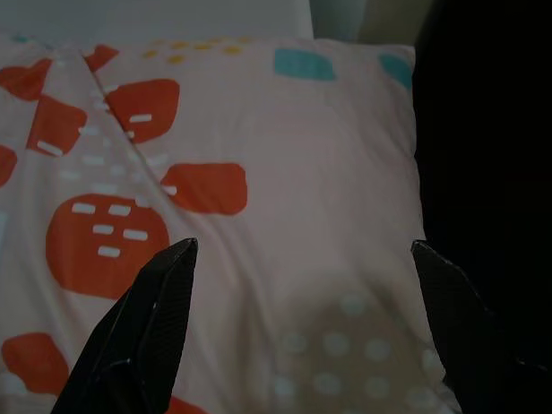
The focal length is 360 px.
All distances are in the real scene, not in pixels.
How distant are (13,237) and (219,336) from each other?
0.495 ft

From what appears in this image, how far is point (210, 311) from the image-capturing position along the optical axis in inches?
7.83

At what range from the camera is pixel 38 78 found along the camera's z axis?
31.7cm

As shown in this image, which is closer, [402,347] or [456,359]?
[456,359]

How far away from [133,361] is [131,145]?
0.213 metres

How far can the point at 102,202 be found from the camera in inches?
9.23

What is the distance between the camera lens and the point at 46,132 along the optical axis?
267 mm

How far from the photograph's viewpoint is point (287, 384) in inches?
7.37

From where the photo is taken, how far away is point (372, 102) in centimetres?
28.2

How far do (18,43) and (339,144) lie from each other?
1.189 feet

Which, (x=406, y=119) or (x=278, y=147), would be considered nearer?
(x=278, y=147)

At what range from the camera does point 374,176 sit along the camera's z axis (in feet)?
0.775

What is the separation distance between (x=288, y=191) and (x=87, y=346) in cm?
16.4

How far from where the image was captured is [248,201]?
0.220 meters

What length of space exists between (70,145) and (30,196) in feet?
0.144

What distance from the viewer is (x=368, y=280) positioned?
20.1 centimetres

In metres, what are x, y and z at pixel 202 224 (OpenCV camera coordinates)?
(-0.044, 0.010, 0.215)

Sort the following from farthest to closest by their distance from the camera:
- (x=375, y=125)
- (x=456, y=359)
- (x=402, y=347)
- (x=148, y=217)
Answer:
(x=375, y=125), (x=148, y=217), (x=402, y=347), (x=456, y=359)

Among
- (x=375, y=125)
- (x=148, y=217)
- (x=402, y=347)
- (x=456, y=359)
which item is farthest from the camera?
(x=375, y=125)

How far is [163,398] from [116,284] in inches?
5.98

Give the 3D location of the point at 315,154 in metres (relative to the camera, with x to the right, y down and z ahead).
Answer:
(0.026, -0.035, 0.241)

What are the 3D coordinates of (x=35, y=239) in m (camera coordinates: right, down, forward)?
(-0.152, 0.021, 0.228)
